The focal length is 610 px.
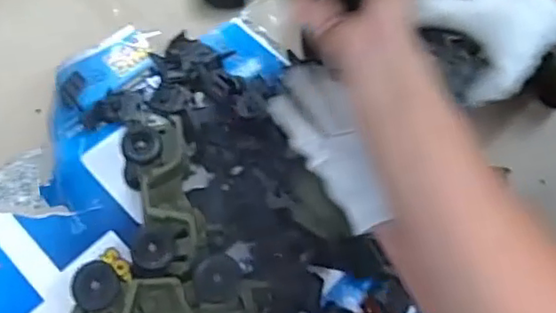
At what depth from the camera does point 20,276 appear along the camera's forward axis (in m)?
0.617

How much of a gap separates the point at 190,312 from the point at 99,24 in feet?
1.396

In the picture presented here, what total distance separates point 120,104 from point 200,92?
100 millimetres

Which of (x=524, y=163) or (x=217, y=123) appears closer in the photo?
(x=217, y=123)

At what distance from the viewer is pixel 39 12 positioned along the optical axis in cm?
77.2

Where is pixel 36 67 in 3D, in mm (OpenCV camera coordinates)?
(-311, -115, 751)

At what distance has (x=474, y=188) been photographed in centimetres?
35.8

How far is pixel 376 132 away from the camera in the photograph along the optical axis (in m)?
0.391

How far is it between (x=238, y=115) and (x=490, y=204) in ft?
1.299

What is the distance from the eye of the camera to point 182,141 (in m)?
0.649

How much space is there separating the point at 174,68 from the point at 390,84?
42.1 cm

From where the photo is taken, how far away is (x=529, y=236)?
1.144 ft

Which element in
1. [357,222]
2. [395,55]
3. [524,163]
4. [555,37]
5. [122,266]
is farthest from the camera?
[524,163]

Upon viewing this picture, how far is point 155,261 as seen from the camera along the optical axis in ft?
1.904

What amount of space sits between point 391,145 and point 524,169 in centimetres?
48.3

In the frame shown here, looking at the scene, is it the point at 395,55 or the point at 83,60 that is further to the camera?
the point at 83,60

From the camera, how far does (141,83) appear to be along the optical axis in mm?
743

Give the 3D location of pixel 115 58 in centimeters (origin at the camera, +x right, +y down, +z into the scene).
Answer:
(-20.4, -12.3, 73.9)

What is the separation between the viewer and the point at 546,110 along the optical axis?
84.5 centimetres

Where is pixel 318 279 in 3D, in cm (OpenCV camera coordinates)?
(4.0, 12.7, 65.7)

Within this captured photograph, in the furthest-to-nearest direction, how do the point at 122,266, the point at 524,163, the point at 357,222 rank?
the point at 524,163
the point at 122,266
the point at 357,222

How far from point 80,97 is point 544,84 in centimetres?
60.3

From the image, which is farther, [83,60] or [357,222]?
[83,60]
